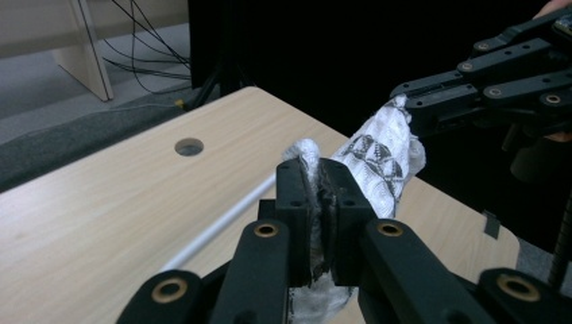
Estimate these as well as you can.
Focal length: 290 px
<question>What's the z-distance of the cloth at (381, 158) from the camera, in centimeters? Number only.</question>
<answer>11</answer>
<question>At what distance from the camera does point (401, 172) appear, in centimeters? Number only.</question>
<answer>11</answer>
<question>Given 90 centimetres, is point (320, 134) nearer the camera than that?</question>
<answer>Yep.</answer>
